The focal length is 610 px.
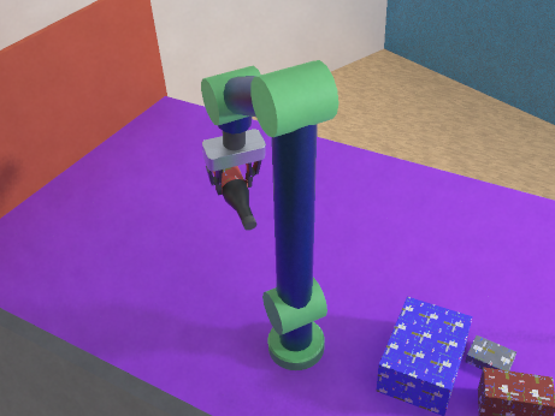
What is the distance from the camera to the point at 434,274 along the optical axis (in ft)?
4.99

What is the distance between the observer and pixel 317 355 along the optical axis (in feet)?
4.33

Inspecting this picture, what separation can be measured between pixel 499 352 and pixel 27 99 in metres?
1.39

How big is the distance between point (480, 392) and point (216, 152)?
724 millimetres

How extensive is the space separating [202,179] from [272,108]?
39.44 inches

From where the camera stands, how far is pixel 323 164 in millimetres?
1896

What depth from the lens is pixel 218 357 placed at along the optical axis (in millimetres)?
1363

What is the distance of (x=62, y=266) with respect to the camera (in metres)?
1.60

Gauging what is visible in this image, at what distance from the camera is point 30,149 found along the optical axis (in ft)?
5.87

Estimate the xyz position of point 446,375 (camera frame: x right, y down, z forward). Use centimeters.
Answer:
(32.6, 32.5, 119.3)

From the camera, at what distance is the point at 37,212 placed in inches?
70.08

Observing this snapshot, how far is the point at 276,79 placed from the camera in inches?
34.90

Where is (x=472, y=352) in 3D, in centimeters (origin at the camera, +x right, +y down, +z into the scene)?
(41.5, 30.8, 130.8)

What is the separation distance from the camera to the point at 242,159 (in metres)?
1.31

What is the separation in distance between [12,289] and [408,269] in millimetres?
993

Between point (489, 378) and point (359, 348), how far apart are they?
0.28 m

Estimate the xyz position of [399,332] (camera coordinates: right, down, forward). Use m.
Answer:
(0.252, 0.258, 1.277)
